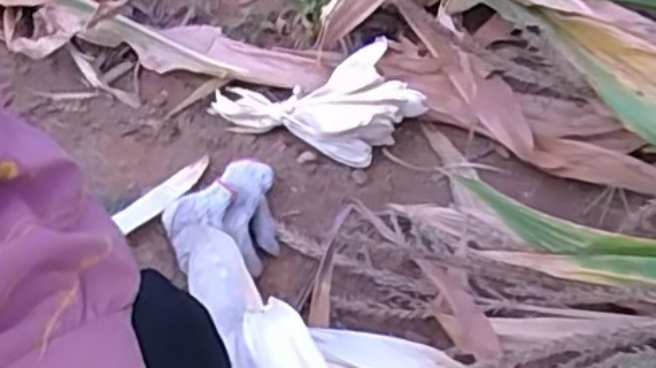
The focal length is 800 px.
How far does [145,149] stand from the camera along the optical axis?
104.8 cm

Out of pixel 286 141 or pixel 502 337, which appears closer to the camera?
pixel 502 337

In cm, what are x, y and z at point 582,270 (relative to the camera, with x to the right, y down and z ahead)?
(23.4, 7.9, 72.9)

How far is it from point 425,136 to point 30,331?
809 millimetres

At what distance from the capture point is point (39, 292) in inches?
11.71

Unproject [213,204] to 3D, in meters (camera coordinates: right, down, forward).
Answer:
(-0.128, 0.023, 0.901)

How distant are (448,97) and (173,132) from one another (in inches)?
14.30

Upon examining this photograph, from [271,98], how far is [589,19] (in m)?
0.414

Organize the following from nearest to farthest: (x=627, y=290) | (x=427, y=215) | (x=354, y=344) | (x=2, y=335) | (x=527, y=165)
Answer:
(x=2, y=335)
(x=627, y=290)
(x=354, y=344)
(x=427, y=215)
(x=527, y=165)

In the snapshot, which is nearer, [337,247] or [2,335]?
[2,335]

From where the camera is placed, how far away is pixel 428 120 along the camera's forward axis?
3.474 feet

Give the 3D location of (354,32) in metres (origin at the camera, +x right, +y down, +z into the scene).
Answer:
(0.038, -0.215, 1.139)

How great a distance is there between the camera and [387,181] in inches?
39.21

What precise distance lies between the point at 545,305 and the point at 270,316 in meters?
0.270

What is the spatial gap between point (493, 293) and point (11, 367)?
0.582m

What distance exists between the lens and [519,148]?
997 mm

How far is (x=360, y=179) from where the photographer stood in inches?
39.10

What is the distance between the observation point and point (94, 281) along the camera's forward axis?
0.315 meters

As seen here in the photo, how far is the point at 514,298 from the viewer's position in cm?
78.8

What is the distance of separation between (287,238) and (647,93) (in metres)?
0.416

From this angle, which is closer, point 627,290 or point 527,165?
point 627,290

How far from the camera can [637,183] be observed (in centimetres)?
89.9

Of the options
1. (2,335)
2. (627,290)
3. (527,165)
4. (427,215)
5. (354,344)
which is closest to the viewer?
(2,335)
